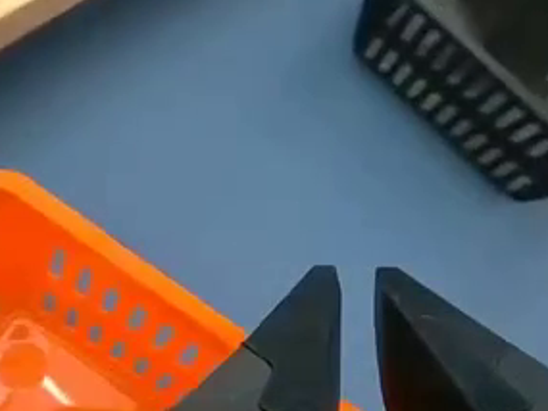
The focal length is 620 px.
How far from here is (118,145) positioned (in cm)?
19.8

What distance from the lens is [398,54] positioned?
0.705 ft

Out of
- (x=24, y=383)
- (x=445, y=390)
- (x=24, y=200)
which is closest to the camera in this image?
(x=445, y=390)

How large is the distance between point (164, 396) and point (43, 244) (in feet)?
0.178

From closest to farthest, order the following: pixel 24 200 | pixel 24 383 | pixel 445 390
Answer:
pixel 445 390, pixel 24 200, pixel 24 383

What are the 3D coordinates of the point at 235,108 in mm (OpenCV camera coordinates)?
(-13, -34, 215)

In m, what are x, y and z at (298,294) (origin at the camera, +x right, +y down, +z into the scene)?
(0.004, 0.013, 0.090)

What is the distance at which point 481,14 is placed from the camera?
263mm

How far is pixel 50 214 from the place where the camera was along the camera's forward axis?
0.453 ft

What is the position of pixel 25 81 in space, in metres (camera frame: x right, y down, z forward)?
(-0.078, -0.039, 0.196)

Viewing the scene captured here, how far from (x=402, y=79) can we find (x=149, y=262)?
112mm

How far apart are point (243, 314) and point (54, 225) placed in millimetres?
71

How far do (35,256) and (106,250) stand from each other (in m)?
0.022

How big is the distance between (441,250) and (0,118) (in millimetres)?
151

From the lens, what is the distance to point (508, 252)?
22.9 cm

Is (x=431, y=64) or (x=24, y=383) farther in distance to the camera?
(x=431, y=64)

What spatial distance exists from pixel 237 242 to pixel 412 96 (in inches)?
3.42

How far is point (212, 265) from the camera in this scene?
7.61 inches

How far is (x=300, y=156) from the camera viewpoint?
0.217m

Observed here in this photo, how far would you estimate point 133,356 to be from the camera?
166 mm

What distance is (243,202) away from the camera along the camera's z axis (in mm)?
204

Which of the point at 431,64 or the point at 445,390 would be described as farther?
the point at 431,64
